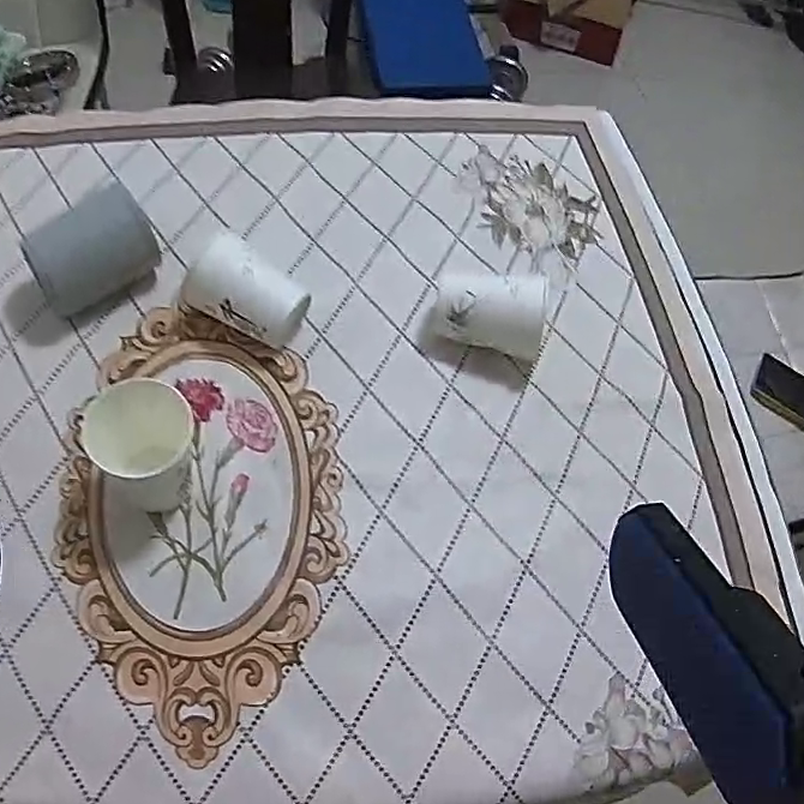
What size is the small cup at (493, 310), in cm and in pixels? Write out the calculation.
Real size: about 9.1 cm
Edges: (436, 297), (547, 322)
Size in pixels = sqrt((547 - 436)^2 + (322 - 297)^2) = 114 px
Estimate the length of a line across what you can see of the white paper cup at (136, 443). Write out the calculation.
Real size: about 7.4 cm
Edges: (81, 438), (190, 449)
Size in pixels = sqrt((190 - 81)^2 + (449 - 438)^2) = 110 px
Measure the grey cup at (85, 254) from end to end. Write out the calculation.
Real size: about 10.5 cm
Edges: (39, 285), (144, 216)
Size in pixels = sqrt((144 - 39)^2 + (285 - 216)^2) = 126 px
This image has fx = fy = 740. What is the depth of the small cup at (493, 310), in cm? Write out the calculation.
Depth = focal length * real size / size in pixels = 740 * 9.1 / 114 = 59.1 cm
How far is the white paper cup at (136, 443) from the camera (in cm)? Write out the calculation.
Depth = focal length * real size / size in pixels = 740 * 7.4 / 110 = 49.8 cm
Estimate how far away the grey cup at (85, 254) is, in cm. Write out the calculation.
Depth = focal length * real size / size in pixels = 740 * 10.5 / 126 = 61.7 cm
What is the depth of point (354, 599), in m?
0.483
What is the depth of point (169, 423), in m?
0.487
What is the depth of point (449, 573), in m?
0.495
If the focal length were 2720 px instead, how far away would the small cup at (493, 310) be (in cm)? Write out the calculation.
Depth = focal length * real size / size in pixels = 2720 * 9.1 / 114 = 217.1 cm
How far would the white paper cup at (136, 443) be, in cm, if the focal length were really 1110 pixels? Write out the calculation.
Depth = focal length * real size / size in pixels = 1110 * 7.4 / 110 = 74.7 cm
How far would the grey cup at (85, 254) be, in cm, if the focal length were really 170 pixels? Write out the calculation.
Depth = focal length * real size / size in pixels = 170 * 10.5 / 126 = 14.2 cm
